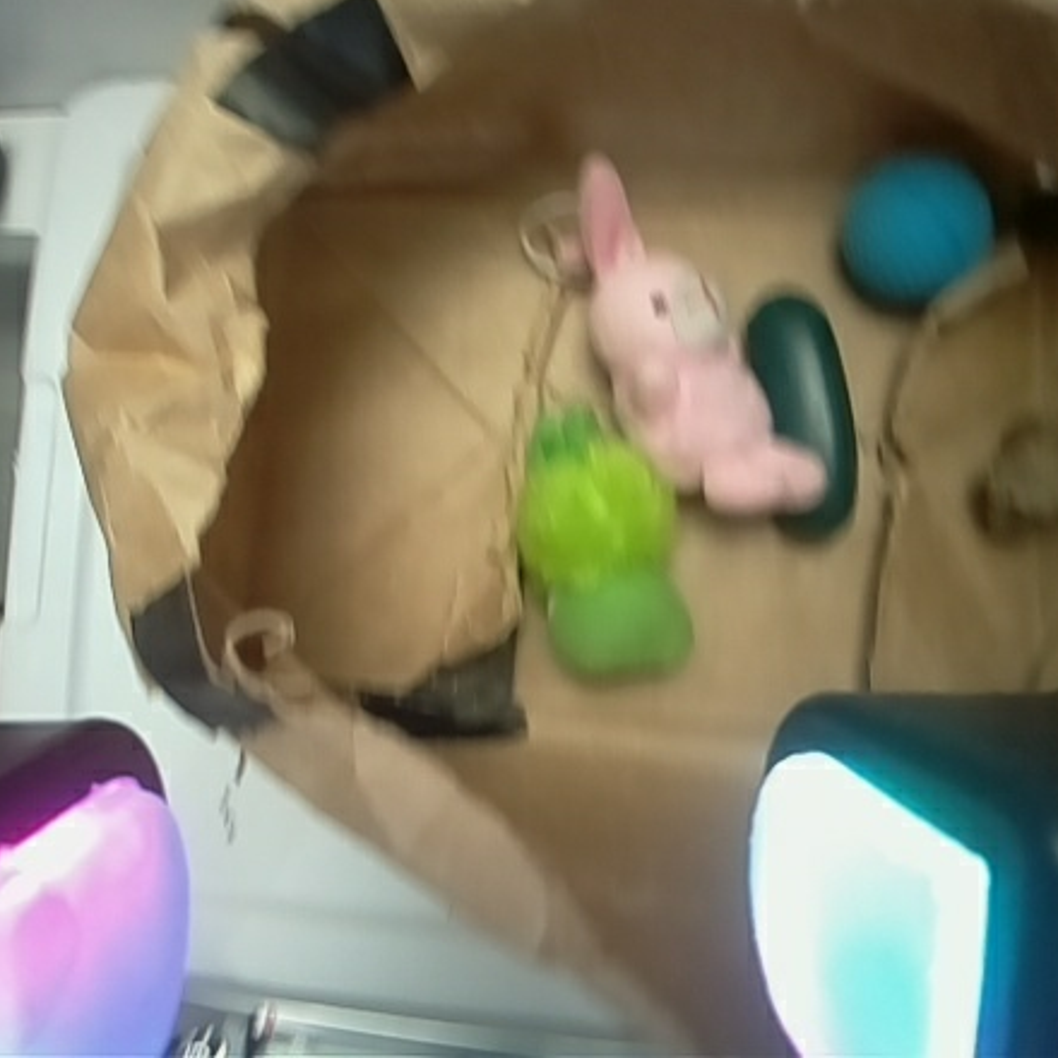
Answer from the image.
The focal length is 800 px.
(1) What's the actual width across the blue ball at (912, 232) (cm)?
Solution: Around 4.1 cm across.
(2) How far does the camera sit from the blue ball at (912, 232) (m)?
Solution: I'd estimate 0.208 m.
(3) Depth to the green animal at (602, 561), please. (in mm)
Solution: I'd estimate 203 mm.
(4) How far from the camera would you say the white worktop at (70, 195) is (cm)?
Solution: Roughly 26.5 cm.
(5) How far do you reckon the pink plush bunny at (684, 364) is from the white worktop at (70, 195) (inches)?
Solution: 8.3 in
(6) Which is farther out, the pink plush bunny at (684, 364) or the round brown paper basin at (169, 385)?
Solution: The pink plush bunny is the more distant one.
